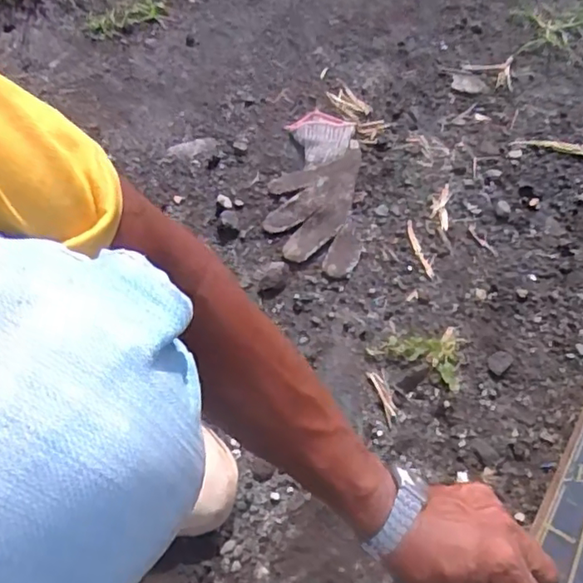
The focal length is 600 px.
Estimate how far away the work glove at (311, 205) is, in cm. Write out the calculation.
Edge pixels: (328, 114), (328, 278)
Physical size ≈ 19.8 cm
Size in the image = 278 − 114 = 164 px
Depth = focal length × physical size ÷ size in the image = 600 × 19.8 ÷ 164 = 72.4 cm
